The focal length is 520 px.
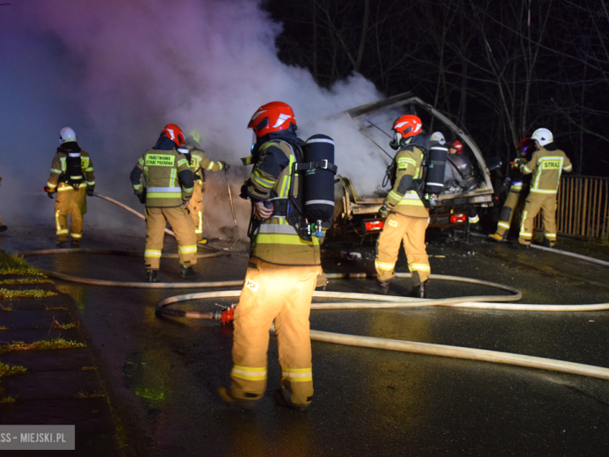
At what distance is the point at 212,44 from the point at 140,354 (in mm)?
7292

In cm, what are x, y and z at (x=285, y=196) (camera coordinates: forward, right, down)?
(312, -12, -19)

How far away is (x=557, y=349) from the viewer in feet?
14.0

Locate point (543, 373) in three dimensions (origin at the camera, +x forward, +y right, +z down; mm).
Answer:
(3743, 1710, 1035)

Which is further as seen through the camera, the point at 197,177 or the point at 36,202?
the point at 36,202

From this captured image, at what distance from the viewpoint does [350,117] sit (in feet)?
26.5

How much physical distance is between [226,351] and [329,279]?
100 inches

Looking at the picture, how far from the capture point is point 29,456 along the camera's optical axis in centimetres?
225

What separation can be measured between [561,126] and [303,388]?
46.1ft

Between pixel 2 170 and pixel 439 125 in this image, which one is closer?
pixel 439 125

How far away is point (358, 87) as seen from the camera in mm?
10672

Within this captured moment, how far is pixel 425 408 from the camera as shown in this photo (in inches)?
125

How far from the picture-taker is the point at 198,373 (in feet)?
11.7

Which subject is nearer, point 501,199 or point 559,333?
point 559,333

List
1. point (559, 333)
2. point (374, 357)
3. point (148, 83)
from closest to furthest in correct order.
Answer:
point (374, 357), point (559, 333), point (148, 83)

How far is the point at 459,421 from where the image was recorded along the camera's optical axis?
303cm

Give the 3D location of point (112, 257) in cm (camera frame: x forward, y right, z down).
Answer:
(737, -274, 42)

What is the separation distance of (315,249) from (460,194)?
216 inches

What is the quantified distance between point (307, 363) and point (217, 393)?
639 millimetres

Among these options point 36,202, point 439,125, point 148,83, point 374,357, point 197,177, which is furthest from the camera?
point 36,202

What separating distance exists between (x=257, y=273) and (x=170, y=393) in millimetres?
973

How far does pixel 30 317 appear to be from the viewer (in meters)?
4.01

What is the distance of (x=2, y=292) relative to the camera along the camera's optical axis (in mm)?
4560
